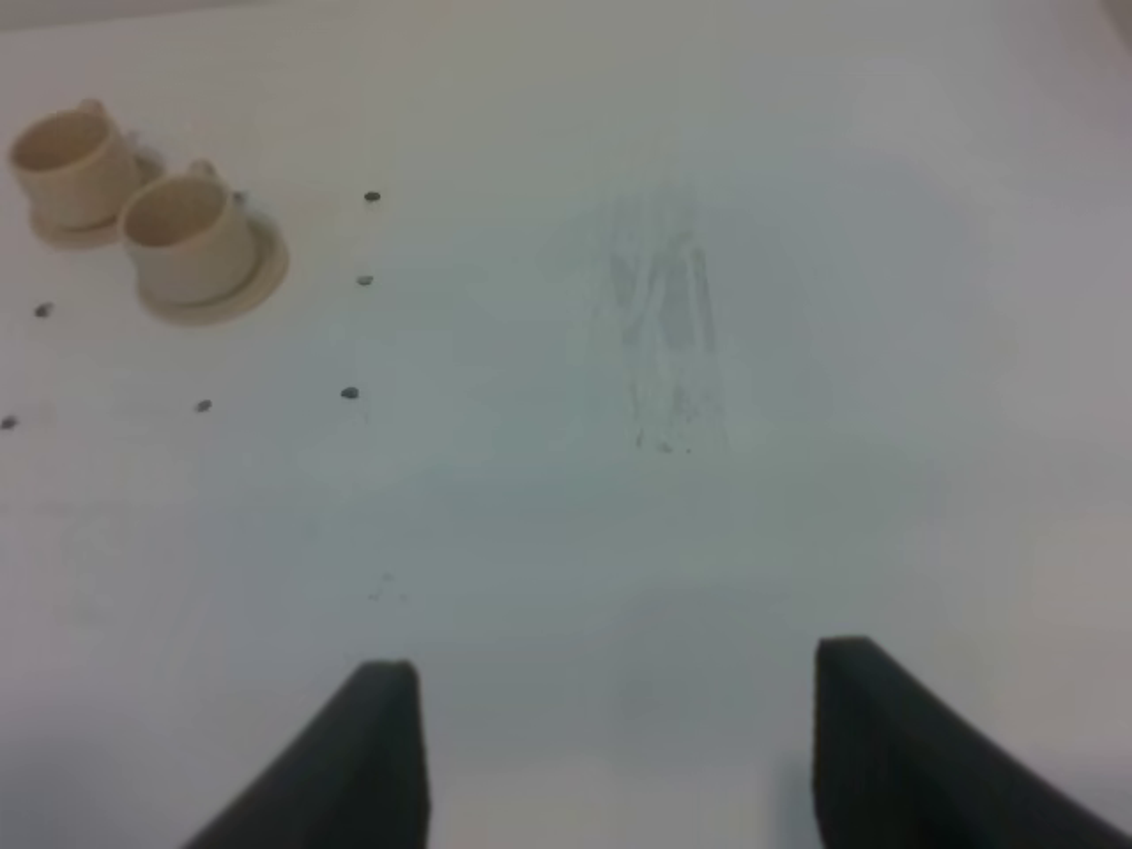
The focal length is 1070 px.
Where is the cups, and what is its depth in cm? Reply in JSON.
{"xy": [73, 168], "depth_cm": 54.6}
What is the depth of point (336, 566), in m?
0.43
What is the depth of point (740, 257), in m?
0.52
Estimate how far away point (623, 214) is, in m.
0.55
